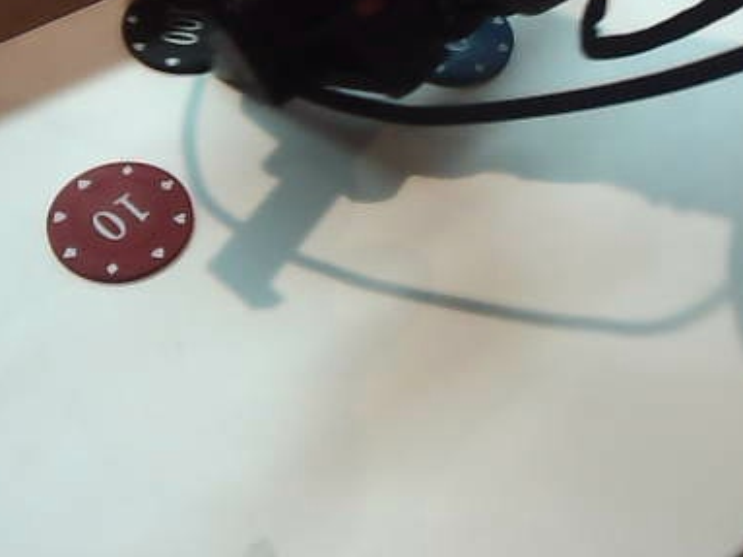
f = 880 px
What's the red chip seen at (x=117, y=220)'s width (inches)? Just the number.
1.5

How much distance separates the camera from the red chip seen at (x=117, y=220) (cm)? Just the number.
23.8

